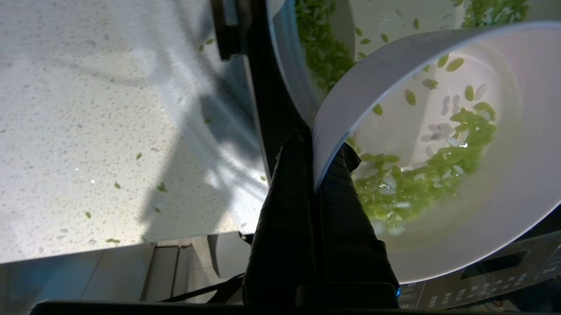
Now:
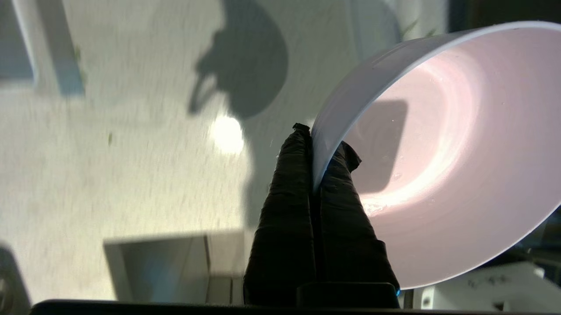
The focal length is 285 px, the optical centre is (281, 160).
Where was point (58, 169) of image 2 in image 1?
out of view
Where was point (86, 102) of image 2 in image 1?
out of view
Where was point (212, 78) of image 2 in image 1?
out of view
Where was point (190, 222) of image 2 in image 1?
[6, 252]
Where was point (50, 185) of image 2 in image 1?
out of view
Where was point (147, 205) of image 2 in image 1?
out of view
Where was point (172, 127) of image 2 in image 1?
out of view
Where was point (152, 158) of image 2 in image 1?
out of view
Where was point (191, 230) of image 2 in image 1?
[10, 260]
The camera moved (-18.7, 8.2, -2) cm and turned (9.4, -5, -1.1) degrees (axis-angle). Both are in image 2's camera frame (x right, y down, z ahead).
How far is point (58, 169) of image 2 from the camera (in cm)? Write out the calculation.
In image 1: out of view, so can't triangulate
Depth ≈ 32.0 cm
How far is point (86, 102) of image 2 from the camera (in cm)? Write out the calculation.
In image 1: out of view, so can't triangulate
Depth ≈ 30.6 cm
